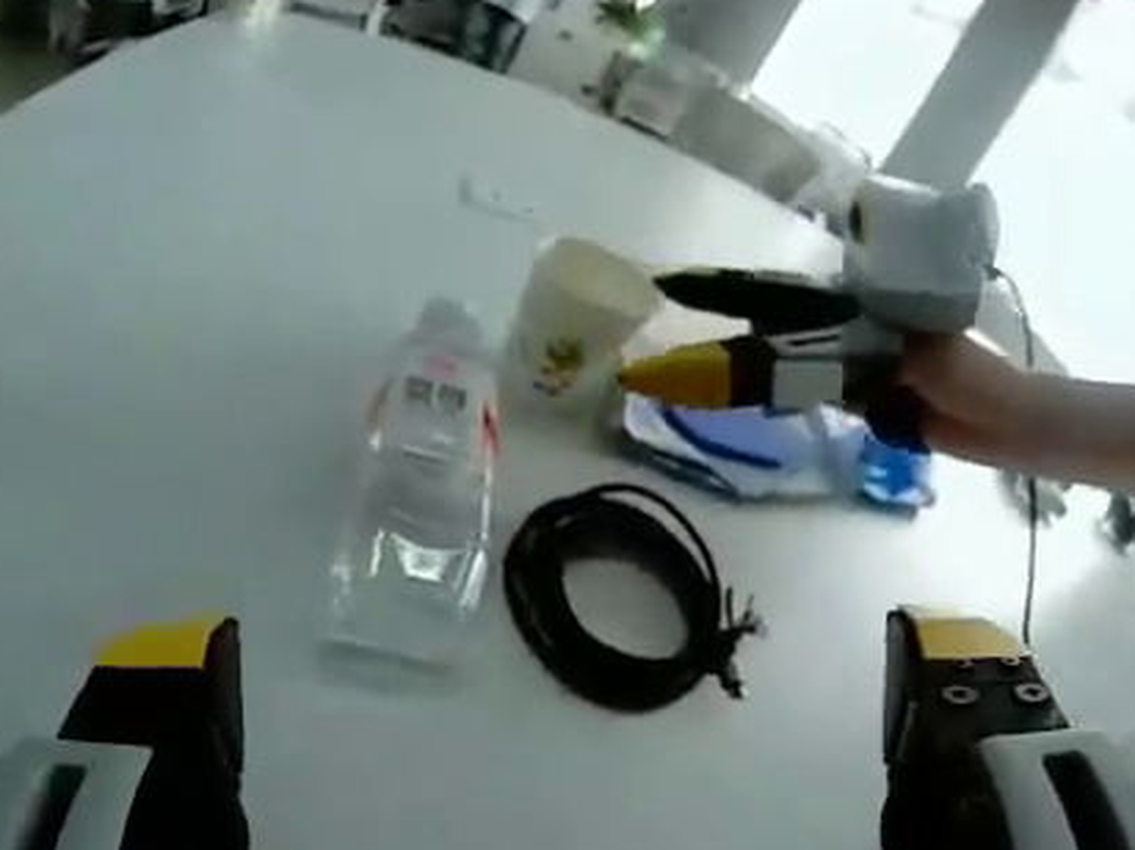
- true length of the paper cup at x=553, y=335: 9 cm
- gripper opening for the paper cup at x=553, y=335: 6 cm
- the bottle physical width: 5 cm
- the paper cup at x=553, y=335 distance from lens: 30 cm
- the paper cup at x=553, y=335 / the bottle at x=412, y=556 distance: 14 cm
